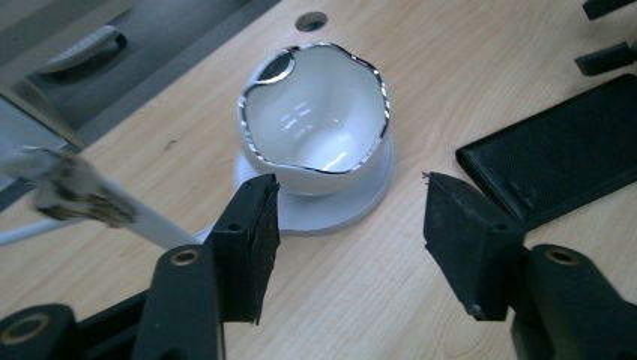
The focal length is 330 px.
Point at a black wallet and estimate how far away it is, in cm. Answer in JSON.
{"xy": [558, 159], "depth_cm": 29.0}
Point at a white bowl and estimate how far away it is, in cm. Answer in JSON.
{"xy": [313, 116], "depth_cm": 34.2}
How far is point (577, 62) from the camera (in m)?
0.319
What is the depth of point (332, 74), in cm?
31.2
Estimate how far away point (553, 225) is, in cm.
27.5
